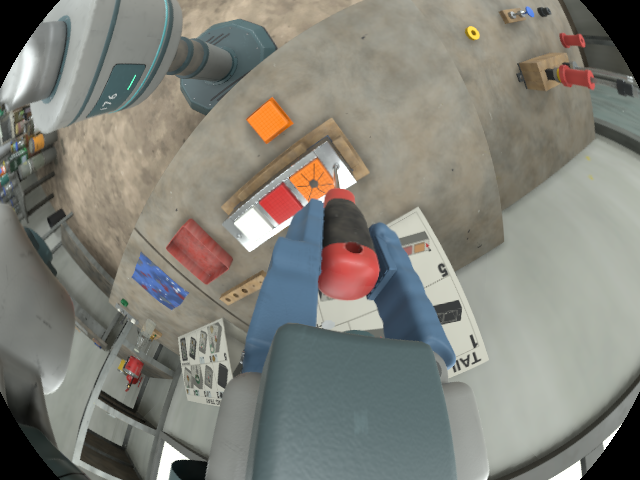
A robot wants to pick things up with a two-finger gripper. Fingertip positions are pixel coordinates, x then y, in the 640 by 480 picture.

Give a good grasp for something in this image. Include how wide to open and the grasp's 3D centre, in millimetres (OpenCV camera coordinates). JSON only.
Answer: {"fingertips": [[253, 133], [286, 107]], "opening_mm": 69, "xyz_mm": [-79, -188, 293]}

